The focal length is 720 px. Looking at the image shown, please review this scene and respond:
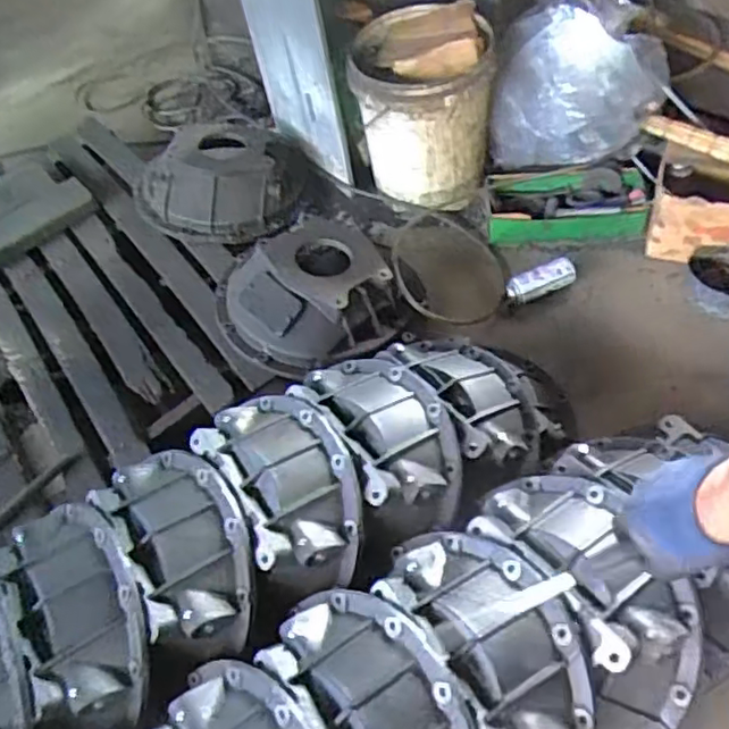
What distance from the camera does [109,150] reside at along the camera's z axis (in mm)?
2098

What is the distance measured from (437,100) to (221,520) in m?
1.02

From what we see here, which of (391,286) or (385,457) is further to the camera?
(391,286)

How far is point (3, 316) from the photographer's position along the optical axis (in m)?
1.69

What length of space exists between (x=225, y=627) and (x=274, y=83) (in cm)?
156.8

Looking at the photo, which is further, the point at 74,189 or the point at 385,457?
the point at 74,189

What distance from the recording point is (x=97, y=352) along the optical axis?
5.061ft

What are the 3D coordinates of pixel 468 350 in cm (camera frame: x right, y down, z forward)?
(19.3, -2.6, 133.6)

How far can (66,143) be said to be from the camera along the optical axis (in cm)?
209.9

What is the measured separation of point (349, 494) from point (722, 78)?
1.37 m

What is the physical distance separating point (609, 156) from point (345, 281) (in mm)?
681

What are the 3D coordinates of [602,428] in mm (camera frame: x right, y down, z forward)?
(451, 122, 1364)

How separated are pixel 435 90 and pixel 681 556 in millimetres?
1254

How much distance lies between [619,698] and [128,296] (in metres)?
1.25

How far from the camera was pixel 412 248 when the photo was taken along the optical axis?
1.75 metres

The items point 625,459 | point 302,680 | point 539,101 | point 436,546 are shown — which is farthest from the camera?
point 539,101

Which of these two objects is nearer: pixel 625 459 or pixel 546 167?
pixel 625 459

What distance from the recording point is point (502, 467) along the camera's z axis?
1.15 m

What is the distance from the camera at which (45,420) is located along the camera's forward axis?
1.48 m

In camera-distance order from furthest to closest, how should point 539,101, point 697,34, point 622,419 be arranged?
point 697,34, point 539,101, point 622,419

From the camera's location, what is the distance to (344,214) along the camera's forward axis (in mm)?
1859

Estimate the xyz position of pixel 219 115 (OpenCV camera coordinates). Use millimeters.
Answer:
(-486, -837, 2416)

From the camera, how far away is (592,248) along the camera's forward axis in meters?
1.62
